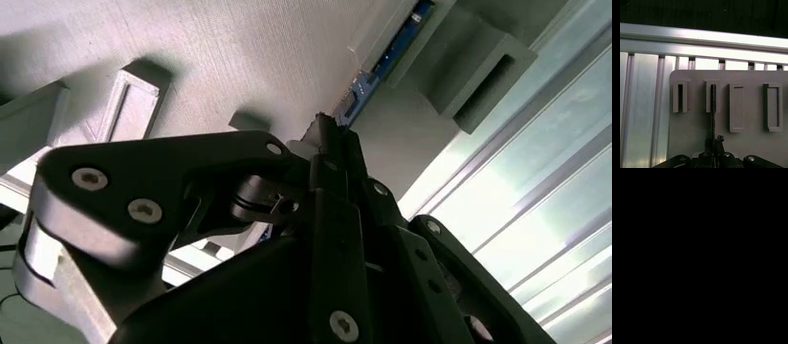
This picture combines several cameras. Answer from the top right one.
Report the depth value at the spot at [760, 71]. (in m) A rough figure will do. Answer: About 0.18 meters.
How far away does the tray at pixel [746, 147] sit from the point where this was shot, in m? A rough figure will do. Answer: About 0.18 meters.
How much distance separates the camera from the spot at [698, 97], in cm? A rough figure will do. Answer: About 17 centimeters.
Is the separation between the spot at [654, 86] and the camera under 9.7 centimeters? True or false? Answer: False.
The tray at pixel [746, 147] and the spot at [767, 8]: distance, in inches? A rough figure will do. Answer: About 45 inches.
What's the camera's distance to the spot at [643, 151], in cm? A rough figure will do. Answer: About 18 centimeters.
